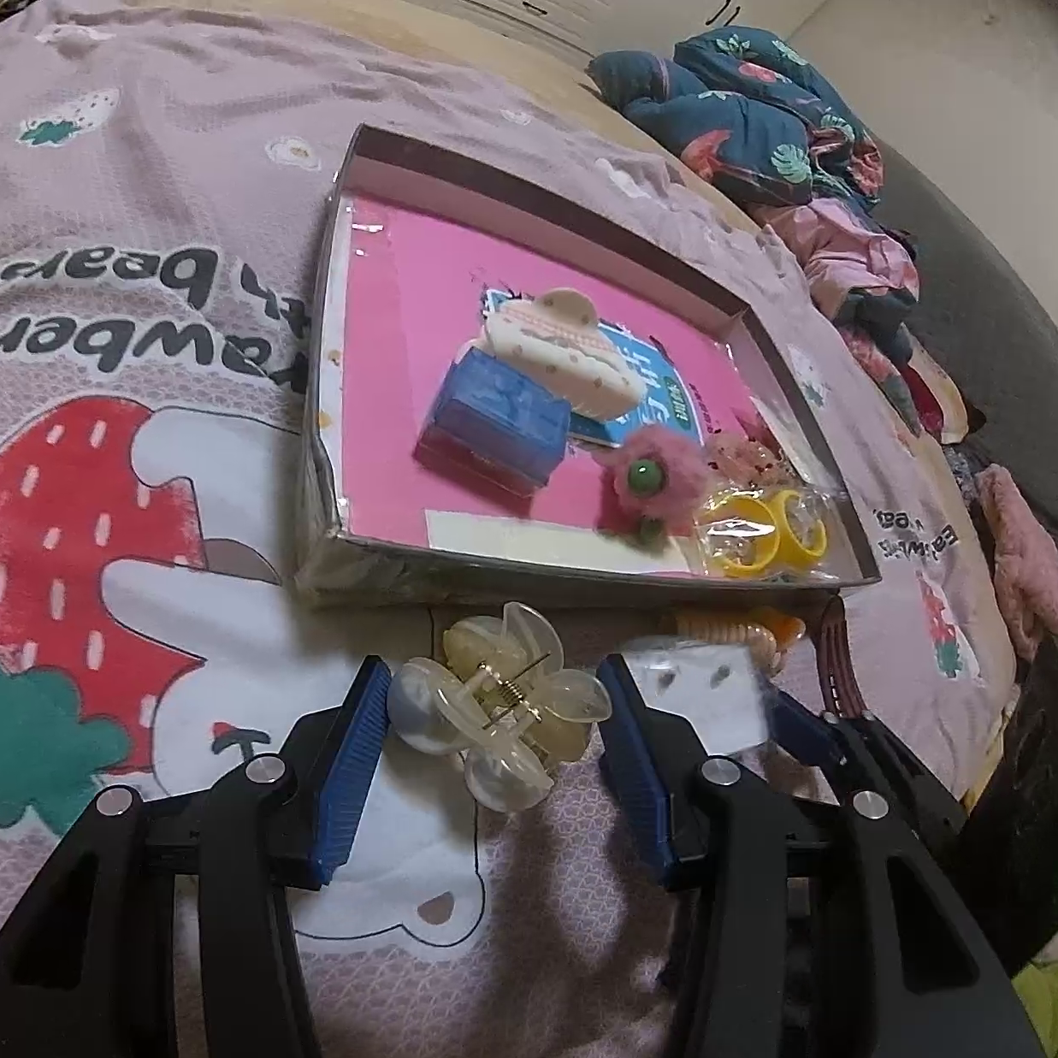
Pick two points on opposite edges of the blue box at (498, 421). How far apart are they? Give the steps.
Real size: about 4.4 cm
Opposite edges: (436, 396), (564, 449)
Size in pixels = sqrt((564 - 436)^2 + (449 - 396)^2) = 139 px
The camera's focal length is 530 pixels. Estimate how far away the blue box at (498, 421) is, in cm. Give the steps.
Depth = focal length * real size / size in pixels = 530 * 4.4 / 139 = 16.8 cm
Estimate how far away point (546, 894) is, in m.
0.120
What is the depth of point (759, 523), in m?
0.209
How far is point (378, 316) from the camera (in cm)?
18.8
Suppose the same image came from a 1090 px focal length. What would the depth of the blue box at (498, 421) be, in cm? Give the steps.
Depth = focal length * real size / size in pixels = 1090 * 4.4 / 139 = 34.5 cm
